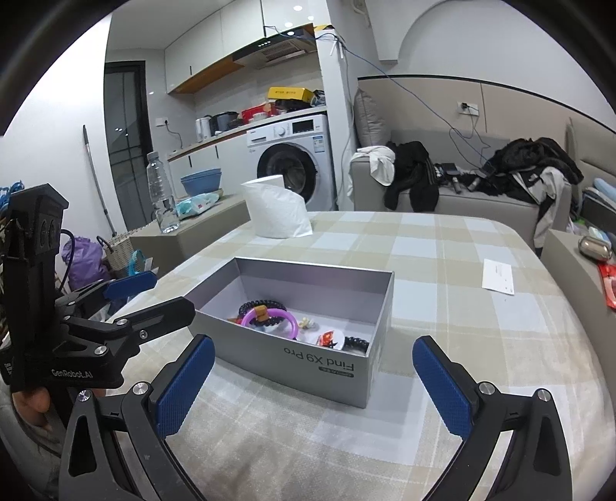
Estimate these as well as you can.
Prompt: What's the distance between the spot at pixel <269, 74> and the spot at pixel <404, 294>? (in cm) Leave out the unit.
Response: 240.4

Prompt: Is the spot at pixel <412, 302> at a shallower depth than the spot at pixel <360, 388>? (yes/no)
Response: No.

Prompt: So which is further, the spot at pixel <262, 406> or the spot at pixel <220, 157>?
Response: spot at pixel <220, 157>

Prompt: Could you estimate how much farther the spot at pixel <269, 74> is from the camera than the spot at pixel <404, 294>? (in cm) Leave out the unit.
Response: 140.6

